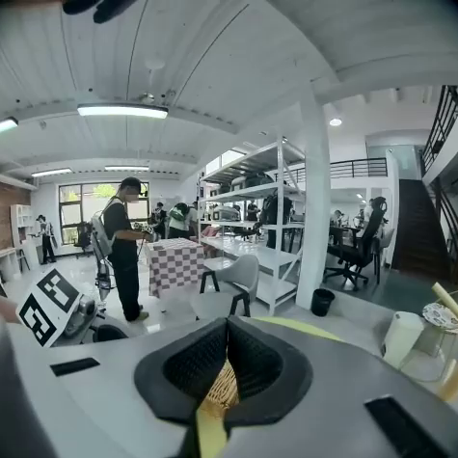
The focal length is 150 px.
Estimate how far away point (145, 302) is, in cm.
174.9
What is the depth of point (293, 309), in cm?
167.0
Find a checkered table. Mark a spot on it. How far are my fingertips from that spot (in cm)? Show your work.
Where the fingertips would meet: at (221, 312), depth ~ 10.7 cm
Checkered table: at (176, 262), depth ~ 158.5 cm
Forward = object depth - fingertip depth = 158.5 - 10.7 = 147.8 cm
Right of the fingertips ~ -60.1 cm
Down from the fingertips ~ 16.1 cm
Straight-line distance = sqrt(forward**2 + right**2 + down**2) = sqrt(147.8**2 + (-60.1)**2 + 16.1**2) = 160.4 cm
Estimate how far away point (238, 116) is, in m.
2.026
